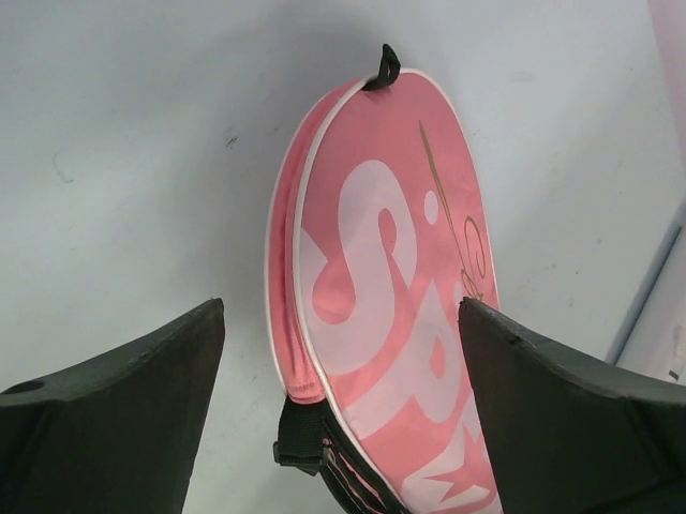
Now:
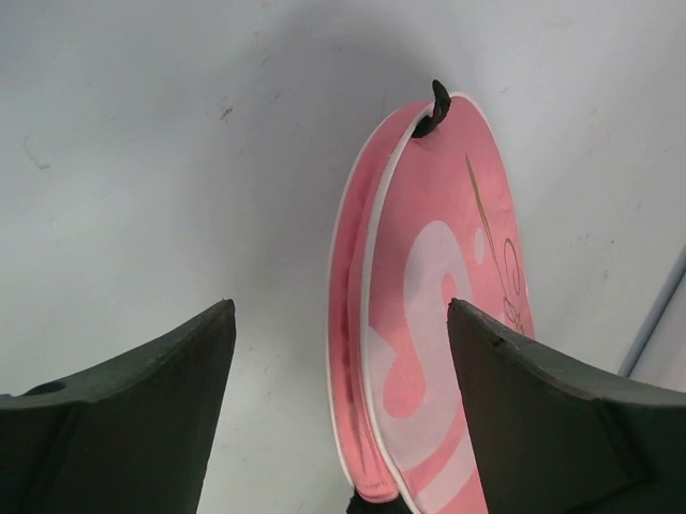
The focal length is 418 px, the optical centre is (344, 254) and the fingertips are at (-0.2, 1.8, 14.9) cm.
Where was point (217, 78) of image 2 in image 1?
[225, 110]
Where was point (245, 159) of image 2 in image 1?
[245, 181]
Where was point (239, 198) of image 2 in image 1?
[236, 216]
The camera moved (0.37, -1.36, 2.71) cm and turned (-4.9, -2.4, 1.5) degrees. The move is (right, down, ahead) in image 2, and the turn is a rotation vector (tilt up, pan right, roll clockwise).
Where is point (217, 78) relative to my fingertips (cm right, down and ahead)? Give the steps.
Same point in image 1: (225, 110)
Lens distortion: small
Corrected for the turn = (225, 110) rotated by (4.9, 2.4, -1.5) degrees = (236, 74)
Shift in x = 236 - 217 = 19 px
Pixels from centre = 236 - 344 = -108 px
Depth = (focal length * move right - pixels from centre * move ahead) / shift = (418 * 0.37 - (-108) * 2.71) / 19 = (154.66 - (-292.68)) / 19 = 447.34 / 19 = 23.5 cm
Right of the camera = (x - centre x) * depth / focal length = (217 - 344) * 23.5 / 418 = -7.1 cm
Down from the camera = (y - centre y) * depth / focal length = (78 - 254) * 23.5 / 418 = -9.9 cm
From the fingertips = (right, down, depth) - fingertips = (-7.1, -9.9, 23.5) - (-0.2, 1.8, 14.9) = (-6.9, -11.7, 8.6) cm
Is that point where the fingertips would close? no
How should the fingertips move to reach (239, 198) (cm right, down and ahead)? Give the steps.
Same point in image 1: (236, 216)
Lens distortion: small
Corrected for the turn = (236, 216) rotated by (4.9, 2.4, -1.5) degrees = (252, 183)
Shift in y = 183 - 198 = -15 px
Pixels from centre = 183 - 254 = -71 px
Depth = (focal length * move down - pixels from centre * move ahead) / shift = (418 * (-1.36) - (-71) * 2.71) / (-15) = (-568.48 - (-192.41)) / (-15) = -376.07 / (-15) = 25.1 cm
Right of the camera = (x - centre x) * depth / focal length = (239 - 344) * 25.1 / 418 = -6.3 cm
Down from the camera = (y - centre y) * depth / focal length = (198 - 254) * 25.1 / 418 = -3.4 cm
From the fingertips = (right, down, depth) - fingertips = (-6.3, -3.4, 25.1) - (-0.2, 1.8, 14.9) = (-6.1, -5.2, 10.2) cm
Is that point where the fingertips would close? no
